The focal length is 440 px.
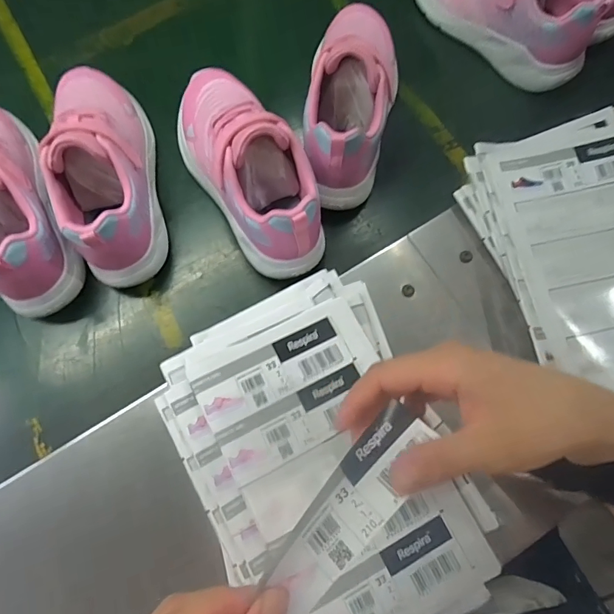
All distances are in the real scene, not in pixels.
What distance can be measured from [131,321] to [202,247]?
0.327ft

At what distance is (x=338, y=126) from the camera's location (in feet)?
1.438

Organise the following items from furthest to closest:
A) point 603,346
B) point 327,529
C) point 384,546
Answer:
point 603,346 → point 384,546 → point 327,529

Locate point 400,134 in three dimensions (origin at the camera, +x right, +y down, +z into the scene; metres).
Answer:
(0.103, -0.193, 0.495)

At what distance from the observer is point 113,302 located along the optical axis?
1.379 ft

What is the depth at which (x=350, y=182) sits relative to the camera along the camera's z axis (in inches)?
16.04

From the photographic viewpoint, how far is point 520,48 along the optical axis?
46.6cm

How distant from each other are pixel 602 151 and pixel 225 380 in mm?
405

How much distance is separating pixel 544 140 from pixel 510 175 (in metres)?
0.051

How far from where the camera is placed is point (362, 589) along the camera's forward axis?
1.035 ft

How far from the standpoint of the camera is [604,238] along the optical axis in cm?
41.0

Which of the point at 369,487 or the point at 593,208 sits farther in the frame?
the point at 593,208

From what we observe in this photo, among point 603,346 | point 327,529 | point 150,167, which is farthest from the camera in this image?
point 150,167

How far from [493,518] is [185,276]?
332mm

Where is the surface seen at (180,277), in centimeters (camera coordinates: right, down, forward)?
(-12.3, -2.9, 42.6)

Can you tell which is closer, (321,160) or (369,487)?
(369,487)

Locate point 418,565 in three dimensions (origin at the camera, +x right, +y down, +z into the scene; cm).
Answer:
(8.1, 18.8, 32.4)

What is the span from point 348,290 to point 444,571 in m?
0.228

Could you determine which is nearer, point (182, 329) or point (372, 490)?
point (372, 490)

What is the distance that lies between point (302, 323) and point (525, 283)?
0.653 feet

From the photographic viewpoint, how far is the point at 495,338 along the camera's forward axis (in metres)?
0.428

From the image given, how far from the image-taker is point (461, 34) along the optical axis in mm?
500

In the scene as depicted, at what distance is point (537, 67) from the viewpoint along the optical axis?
1.552ft
